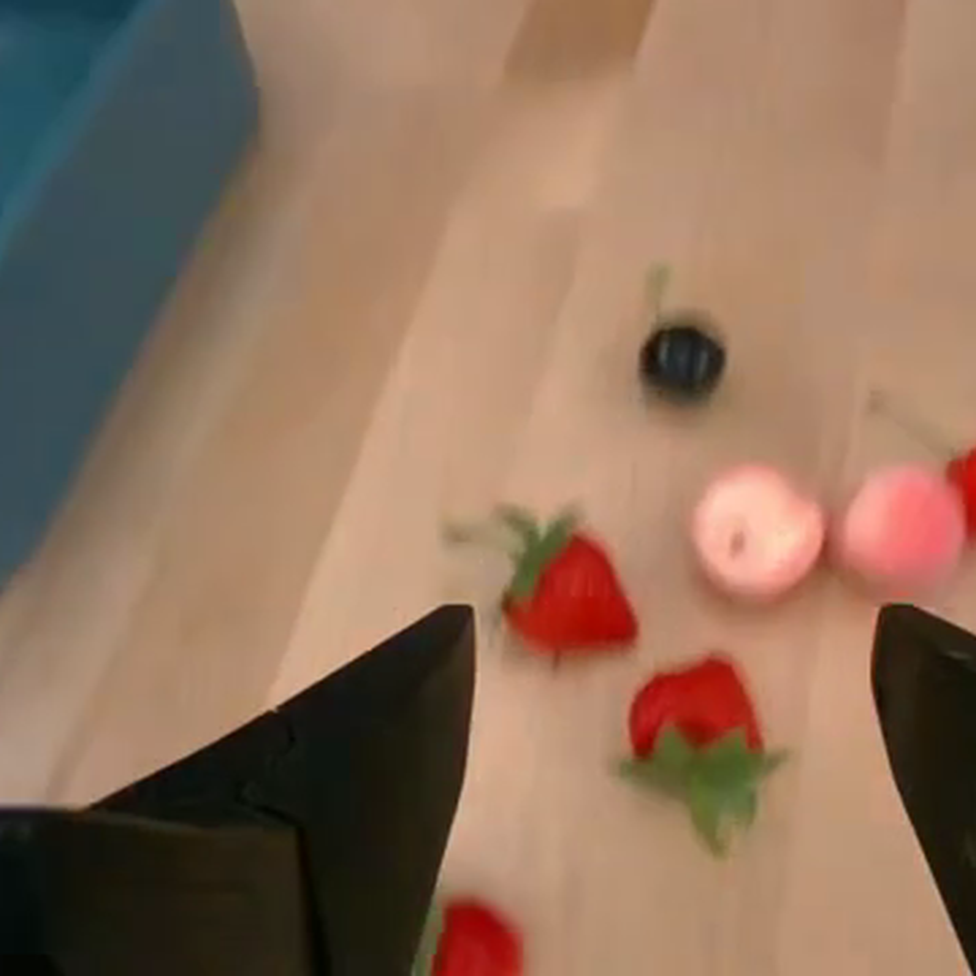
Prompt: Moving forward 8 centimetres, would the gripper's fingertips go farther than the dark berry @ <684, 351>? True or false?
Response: false

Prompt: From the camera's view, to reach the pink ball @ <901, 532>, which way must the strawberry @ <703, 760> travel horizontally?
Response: right

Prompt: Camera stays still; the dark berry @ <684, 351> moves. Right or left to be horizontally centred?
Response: left

